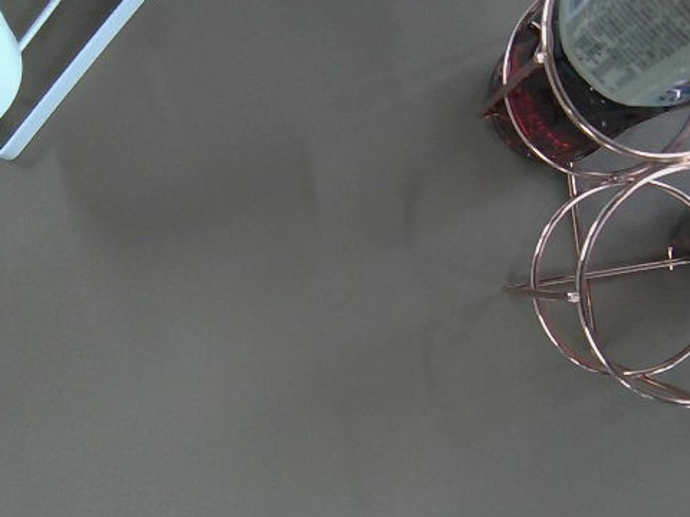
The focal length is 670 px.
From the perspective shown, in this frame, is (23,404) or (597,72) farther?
(23,404)

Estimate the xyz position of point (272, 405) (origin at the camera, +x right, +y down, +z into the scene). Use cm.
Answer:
(-3.8, 7.7, 34.6)

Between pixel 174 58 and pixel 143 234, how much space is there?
3.58 inches

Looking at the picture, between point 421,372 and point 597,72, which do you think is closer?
point 597,72

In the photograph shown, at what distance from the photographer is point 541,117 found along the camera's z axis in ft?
0.968

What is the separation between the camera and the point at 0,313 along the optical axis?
347 millimetres

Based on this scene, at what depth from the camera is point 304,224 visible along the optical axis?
0.347 meters

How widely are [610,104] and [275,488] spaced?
24.4 cm

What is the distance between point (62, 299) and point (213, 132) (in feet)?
0.378

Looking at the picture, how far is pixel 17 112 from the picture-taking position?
34.4 cm

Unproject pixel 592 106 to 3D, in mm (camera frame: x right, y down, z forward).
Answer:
(96, -59, 260)

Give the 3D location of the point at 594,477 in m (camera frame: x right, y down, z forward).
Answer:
(0.133, 0.117, 0.347)

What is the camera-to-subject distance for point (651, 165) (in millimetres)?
340

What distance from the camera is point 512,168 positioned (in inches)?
13.69

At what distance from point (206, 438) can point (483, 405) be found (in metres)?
0.146

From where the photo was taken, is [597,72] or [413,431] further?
[413,431]

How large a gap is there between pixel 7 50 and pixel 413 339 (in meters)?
0.221

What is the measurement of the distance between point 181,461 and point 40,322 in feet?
0.334

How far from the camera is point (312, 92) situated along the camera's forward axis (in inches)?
13.68

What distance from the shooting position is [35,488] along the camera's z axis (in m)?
0.346

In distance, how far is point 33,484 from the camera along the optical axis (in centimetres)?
34.6
